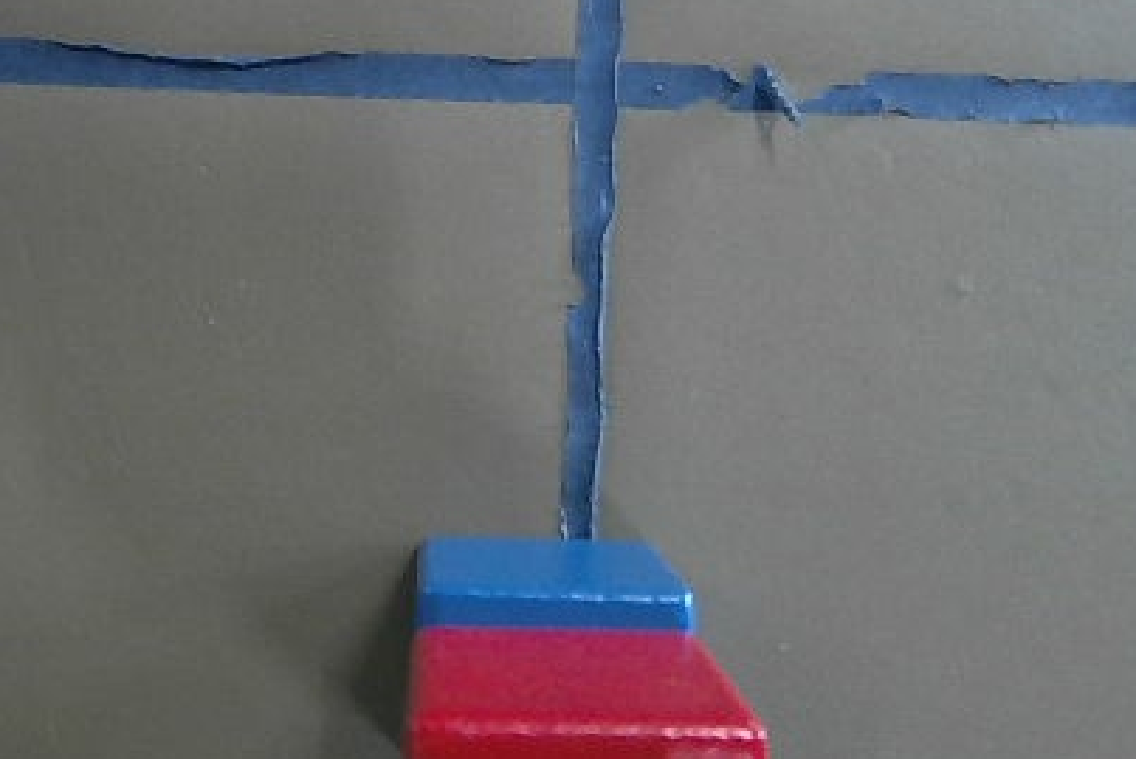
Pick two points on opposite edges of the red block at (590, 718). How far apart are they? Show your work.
Actual size ≈ 5.3 cm
Edges: (412, 684), (766, 753)
Apparent size = √((766 - 412)² + (753 - 684)²) = 361 px
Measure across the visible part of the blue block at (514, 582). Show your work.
Actual size ≈ 5.0 cm
Edges: (418, 580), (688, 587)
Apparent size = √((688 - 418)² + (587 - 580)²) = 270 px
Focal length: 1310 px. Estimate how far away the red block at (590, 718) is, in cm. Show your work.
Depth = focal length × actual size / apparent size = 1310 × 5.3 / 361 = 19.2 cm
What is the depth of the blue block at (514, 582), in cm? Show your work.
Depth = focal length × actual size / apparent size = 1310 × 5.0 / 270 = 24.3 cm
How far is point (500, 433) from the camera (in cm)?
28.3
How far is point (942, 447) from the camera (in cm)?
28.6
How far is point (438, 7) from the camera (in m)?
0.283
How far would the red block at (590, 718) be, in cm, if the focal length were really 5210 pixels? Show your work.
Depth = focal length × actual size / apparent size = 5210 × 5.3 / 361 = 76.5 cm
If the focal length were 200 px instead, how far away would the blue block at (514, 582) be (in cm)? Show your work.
Depth = focal length × actual size / apparent size = 200 × 5.0 / 270 = 3.7 cm
